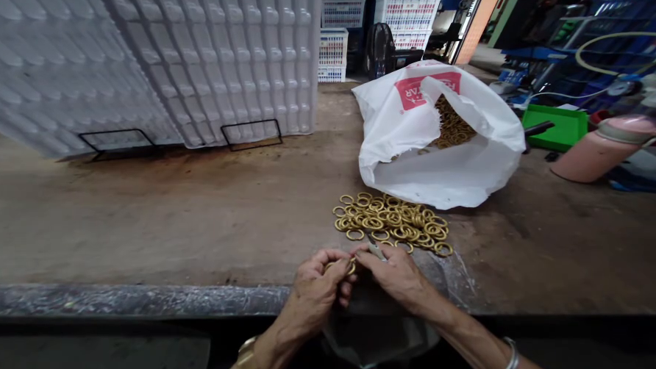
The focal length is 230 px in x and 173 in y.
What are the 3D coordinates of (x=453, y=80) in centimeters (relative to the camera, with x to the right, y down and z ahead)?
(29.9, -32.8, 49.8)

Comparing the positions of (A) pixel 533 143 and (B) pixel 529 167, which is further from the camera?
(A) pixel 533 143

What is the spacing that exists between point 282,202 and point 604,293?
51.7 cm

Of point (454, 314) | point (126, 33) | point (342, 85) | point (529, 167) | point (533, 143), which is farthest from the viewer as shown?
point (342, 85)

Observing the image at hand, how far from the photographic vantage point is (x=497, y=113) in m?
0.452

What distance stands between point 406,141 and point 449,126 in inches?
13.29

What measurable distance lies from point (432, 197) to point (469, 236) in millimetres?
102

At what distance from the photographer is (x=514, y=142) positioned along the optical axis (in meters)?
0.444

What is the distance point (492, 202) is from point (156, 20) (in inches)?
30.31

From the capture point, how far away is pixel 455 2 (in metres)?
2.443

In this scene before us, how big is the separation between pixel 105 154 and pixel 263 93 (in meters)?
0.511

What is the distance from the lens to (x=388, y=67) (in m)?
1.140

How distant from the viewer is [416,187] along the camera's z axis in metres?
0.504

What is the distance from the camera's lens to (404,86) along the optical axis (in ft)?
1.707

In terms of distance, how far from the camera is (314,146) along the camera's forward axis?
638 mm

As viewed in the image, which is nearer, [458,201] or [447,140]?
[458,201]

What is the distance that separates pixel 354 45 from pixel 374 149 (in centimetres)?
359.4

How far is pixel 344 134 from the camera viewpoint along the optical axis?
69.2 cm

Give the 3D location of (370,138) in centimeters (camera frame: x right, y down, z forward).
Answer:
(10.1, -14.5, 52.2)

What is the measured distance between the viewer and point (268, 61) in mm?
455

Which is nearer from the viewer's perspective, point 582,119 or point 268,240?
point 268,240

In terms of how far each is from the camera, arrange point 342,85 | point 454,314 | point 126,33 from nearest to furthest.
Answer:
point 454,314 < point 126,33 < point 342,85

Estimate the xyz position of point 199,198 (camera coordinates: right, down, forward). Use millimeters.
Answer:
(-272, 36, 498)
